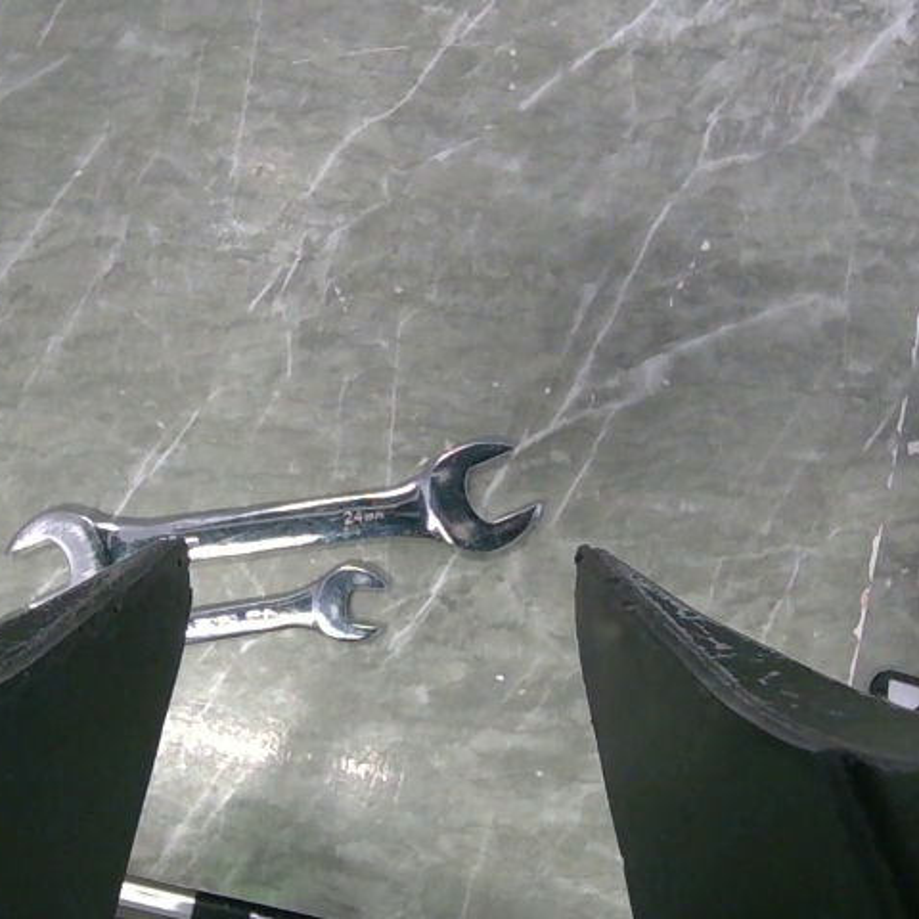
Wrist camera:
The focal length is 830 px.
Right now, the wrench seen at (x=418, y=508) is 8 in from the gripper tips.
